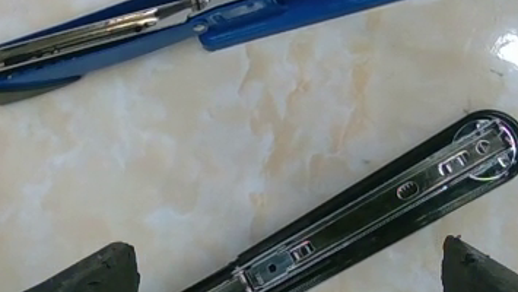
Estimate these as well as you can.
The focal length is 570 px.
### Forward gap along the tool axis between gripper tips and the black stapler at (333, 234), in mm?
68

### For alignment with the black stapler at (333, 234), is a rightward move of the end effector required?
yes

